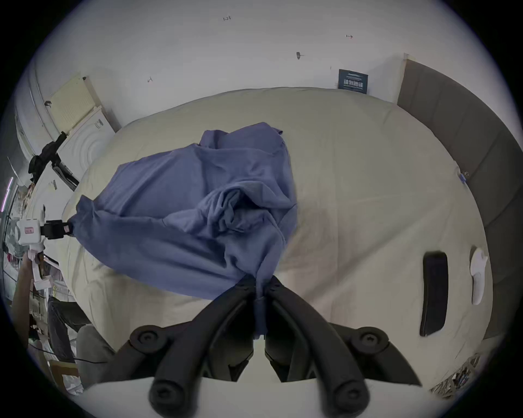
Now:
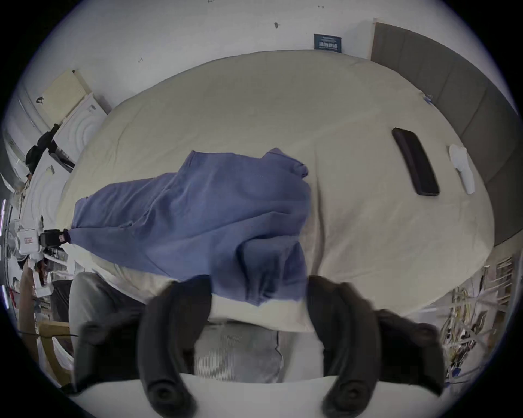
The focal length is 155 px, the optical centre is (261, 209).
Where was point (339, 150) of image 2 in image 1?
[358, 313]
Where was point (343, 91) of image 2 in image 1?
[382, 189]
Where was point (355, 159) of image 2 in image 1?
[372, 322]
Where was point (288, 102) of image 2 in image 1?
[313, 218]
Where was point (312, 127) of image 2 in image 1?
[337, 276]
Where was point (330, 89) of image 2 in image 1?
[368, 184]
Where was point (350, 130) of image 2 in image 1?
[380, 276]
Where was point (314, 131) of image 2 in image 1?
[338, 283]
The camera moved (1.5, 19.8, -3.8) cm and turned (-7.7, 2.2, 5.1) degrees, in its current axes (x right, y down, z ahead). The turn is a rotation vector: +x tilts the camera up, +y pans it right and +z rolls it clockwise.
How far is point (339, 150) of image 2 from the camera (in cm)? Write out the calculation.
Match in image 1: (358, 313)
Lens distortion: too large to triangulate
Depth by eye ≈ 21.1 cm
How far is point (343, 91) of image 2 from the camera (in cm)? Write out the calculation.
Match in image 1: (382, 189)
Lens distortion: too large to triangulate
Depth by eye ≈ 27.2 cm
